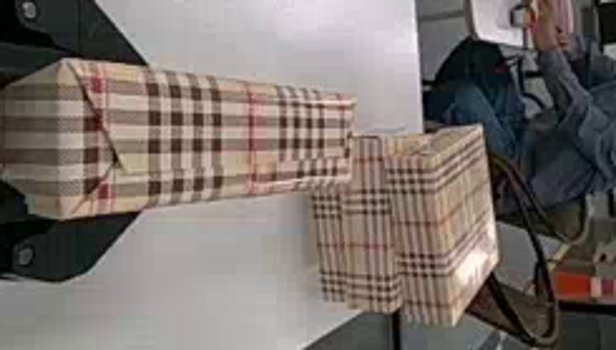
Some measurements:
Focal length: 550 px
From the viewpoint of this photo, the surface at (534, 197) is 165.7cm away.
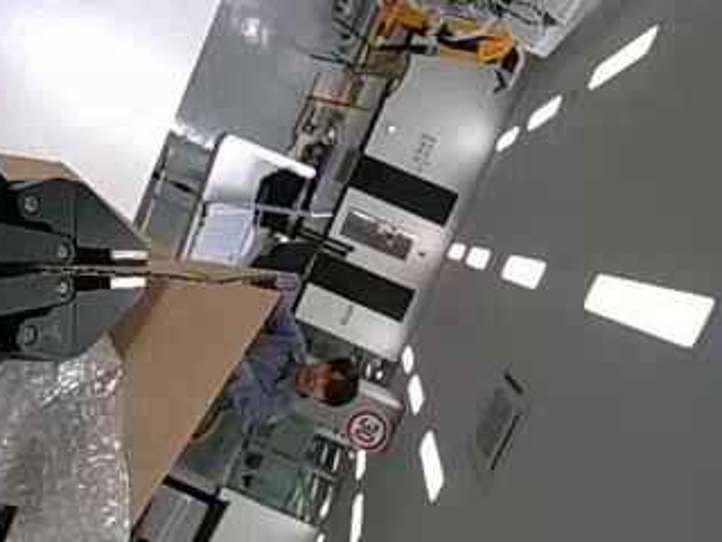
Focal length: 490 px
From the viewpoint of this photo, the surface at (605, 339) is 323.8cm away.
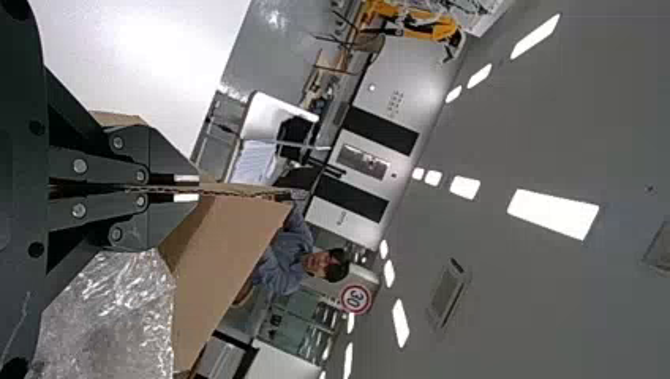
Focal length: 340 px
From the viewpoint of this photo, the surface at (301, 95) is 429.2cm away.
